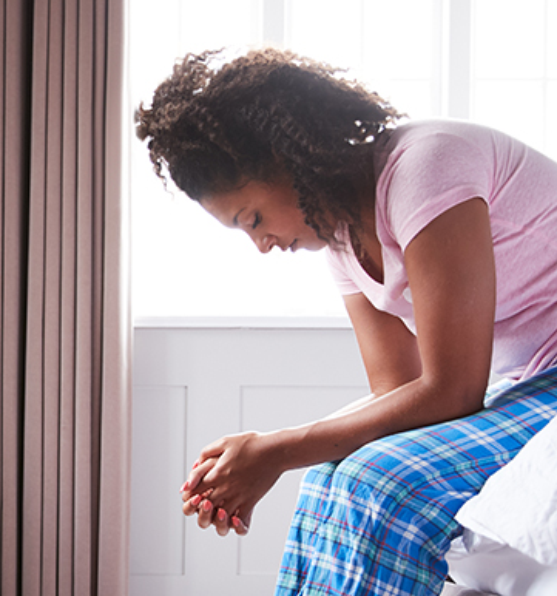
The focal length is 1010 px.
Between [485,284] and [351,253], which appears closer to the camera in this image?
[485,284]

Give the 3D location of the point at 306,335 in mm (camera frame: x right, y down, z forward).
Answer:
(72, 98, 2610)

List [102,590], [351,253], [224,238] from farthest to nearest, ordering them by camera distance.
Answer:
1. [224,238]
2. [102,590]
3. [351,253]

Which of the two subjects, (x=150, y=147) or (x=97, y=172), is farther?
(x=97, y=172)

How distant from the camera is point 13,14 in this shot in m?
2.57

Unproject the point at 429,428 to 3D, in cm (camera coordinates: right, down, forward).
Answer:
(18, 16, 120)

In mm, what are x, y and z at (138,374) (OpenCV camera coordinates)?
(-358, 196, 2598)

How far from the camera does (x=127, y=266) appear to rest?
8.25 feet

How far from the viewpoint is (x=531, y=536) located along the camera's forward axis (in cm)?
90

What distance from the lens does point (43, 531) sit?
242 centimetres

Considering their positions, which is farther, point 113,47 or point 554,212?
point 113,47

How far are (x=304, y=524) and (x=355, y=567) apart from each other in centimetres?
19

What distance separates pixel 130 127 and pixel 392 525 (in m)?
1.71

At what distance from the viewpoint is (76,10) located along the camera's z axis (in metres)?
2.56

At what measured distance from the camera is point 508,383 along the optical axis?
1.42 m

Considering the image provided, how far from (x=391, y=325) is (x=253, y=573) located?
1211 mm

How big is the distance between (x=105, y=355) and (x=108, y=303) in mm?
127

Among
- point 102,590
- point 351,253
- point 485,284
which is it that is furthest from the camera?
point 102,590

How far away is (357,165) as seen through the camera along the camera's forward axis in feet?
4.42

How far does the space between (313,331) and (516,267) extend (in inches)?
49.9

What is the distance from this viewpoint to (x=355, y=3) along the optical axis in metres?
2.89

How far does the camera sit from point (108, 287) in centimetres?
248

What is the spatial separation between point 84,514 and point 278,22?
4.62ft
